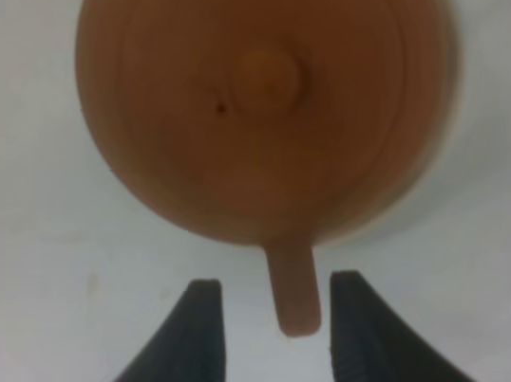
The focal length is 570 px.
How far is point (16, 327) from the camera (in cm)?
19.6
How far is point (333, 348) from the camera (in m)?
0.113
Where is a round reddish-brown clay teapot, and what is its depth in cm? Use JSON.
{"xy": [226, 52], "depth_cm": 16.8}
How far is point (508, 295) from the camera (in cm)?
19.3
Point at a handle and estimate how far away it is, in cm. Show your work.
Pixel: (290, 256)
Edge pixels: (274, 291), (316, 283)
Size in the image = √((316 - 274)² + (291 - 283)²) = 43 px
Real size ≈ 1.4 cm
Distance from the camera = focal length × real size / size in the image = 570 × 1.4 / 43 = 18.6 cm
